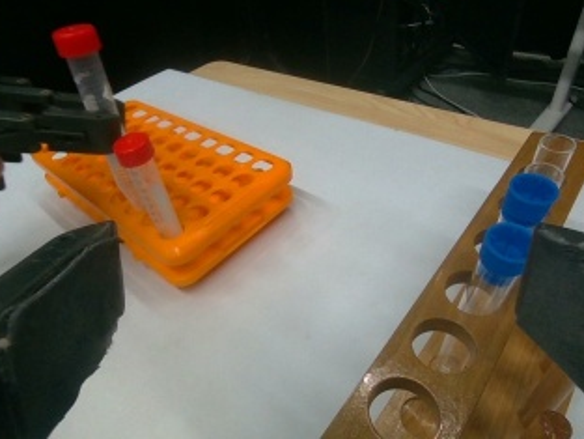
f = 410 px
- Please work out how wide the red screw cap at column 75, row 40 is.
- approx. 1.9 cm
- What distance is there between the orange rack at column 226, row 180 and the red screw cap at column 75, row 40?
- approx. 14.3 cm
